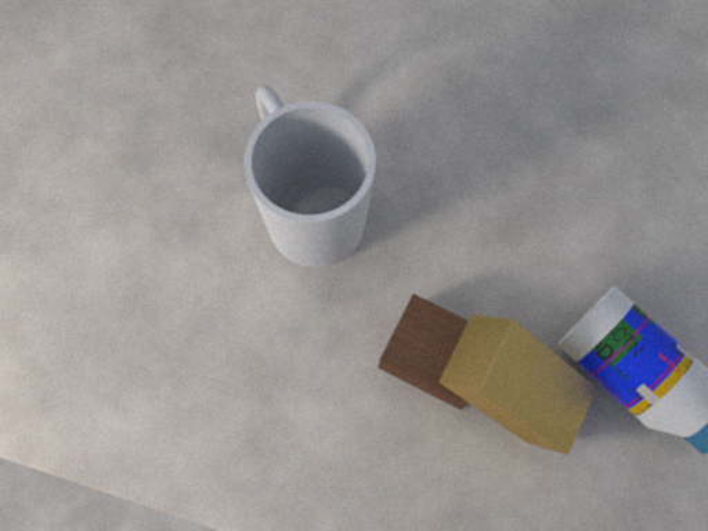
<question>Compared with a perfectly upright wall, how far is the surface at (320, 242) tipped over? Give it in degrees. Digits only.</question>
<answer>3</answer>
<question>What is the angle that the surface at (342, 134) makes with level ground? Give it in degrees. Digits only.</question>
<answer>88</answer>
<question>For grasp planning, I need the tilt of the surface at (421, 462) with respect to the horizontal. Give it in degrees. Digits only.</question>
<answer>0</answer>
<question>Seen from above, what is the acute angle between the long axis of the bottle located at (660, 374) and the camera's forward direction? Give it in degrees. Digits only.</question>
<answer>46</answer>
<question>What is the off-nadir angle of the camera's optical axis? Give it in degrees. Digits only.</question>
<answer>17</answer>
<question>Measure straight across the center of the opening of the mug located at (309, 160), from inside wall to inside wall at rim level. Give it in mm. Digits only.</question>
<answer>65</answer>
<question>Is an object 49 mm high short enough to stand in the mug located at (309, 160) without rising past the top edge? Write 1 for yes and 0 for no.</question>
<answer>1</answer>
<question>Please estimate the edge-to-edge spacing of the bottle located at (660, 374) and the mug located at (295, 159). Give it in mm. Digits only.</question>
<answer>142</answer>
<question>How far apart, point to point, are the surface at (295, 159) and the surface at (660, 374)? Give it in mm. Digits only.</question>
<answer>256</answer>
